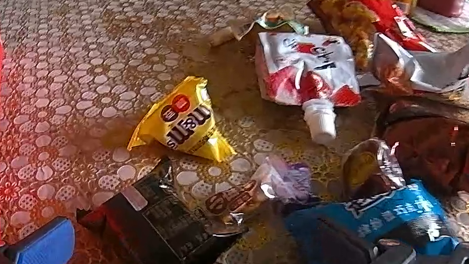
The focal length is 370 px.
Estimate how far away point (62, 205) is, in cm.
18.8
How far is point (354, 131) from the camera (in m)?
0.234
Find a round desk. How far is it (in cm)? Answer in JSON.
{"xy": [99, 40], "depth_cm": 33.2}
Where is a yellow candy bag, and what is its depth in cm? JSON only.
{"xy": [183, 124], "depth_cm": 20.5}
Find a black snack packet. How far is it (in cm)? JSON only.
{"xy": [168, 222], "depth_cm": 14.5}
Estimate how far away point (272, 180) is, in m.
0.178
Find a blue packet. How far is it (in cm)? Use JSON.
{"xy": [395, 212], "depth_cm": 13.8}
